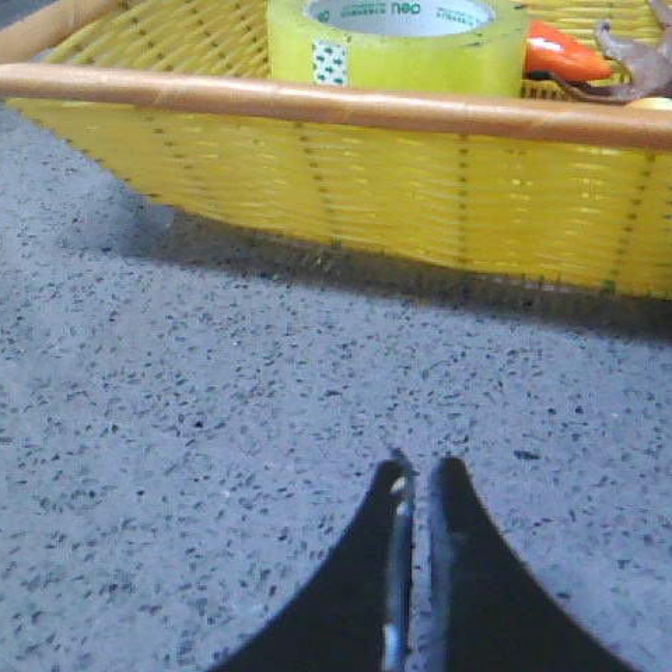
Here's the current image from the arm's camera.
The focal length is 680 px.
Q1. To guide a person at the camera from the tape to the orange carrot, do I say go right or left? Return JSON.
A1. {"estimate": "right"}

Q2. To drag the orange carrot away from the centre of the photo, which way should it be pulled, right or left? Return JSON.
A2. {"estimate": "right"}

